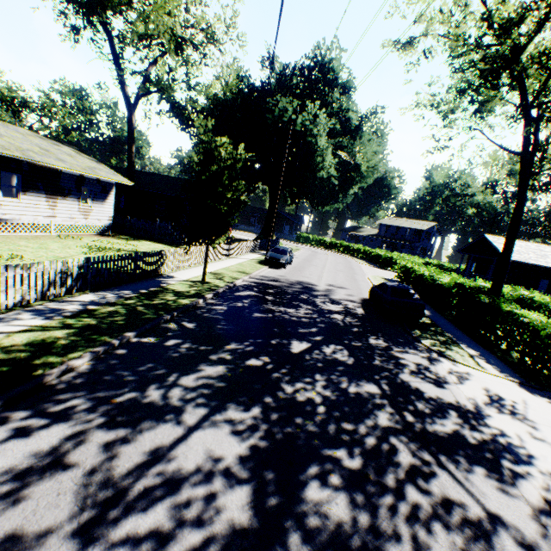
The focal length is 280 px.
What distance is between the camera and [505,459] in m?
5.55

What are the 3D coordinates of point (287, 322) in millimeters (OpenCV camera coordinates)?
(460, 1856, 10898)

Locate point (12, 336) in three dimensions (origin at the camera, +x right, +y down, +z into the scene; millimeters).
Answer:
(-6038, 1393, 6324)

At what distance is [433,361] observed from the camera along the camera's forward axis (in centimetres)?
985

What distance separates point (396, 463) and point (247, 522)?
2889 millimetres

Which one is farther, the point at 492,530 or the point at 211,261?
the point at 211,261

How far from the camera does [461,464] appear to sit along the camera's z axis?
5.20 meters

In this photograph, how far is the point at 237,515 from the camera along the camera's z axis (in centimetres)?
358

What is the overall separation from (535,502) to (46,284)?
12602 mm

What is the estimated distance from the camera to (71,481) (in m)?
3.61

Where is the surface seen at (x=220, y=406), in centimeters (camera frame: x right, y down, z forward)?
(-109, 262, 550)

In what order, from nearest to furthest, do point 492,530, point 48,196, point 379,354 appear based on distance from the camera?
point 492,530 → point 379,354 → point 48,196

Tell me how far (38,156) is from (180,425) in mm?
19566

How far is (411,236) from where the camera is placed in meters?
66.2

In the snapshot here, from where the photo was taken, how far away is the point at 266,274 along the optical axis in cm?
1980

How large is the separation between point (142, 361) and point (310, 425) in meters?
4.10

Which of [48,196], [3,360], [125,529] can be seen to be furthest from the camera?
[48,196]

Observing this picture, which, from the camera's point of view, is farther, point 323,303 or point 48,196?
point 48,196

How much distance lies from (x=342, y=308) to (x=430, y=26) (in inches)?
745

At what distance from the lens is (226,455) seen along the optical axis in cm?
444

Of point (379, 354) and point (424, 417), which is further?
point (379, 354)

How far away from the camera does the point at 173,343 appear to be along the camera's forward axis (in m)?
7.65

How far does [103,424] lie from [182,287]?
8.15m
